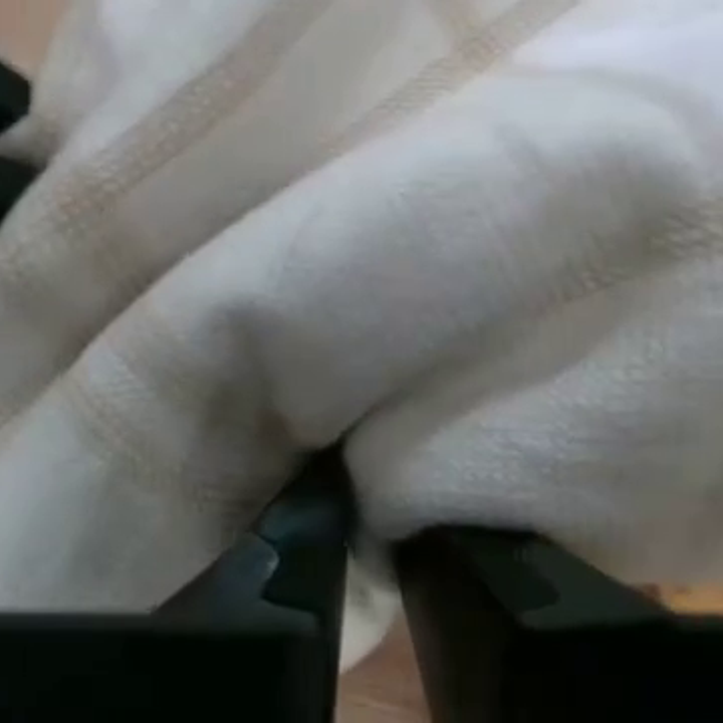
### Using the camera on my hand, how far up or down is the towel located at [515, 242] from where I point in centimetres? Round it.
Up: 4 cm.

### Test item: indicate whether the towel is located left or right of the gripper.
Right.

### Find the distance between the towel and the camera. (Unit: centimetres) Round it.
8 cm.

